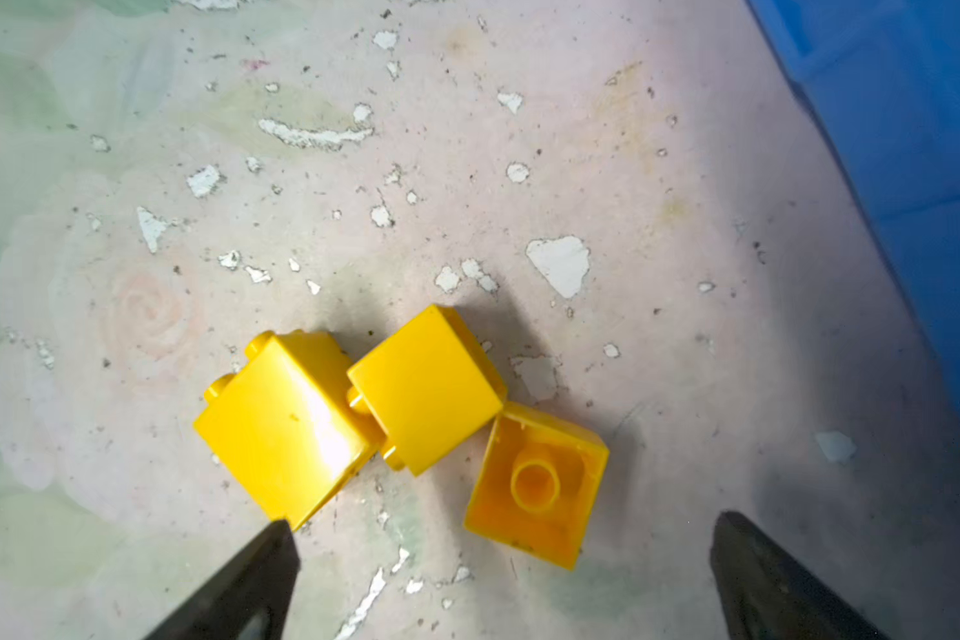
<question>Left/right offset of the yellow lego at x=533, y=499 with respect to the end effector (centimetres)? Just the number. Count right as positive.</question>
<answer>1.1</answer>
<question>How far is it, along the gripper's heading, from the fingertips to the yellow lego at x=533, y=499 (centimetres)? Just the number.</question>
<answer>2.0</answer>
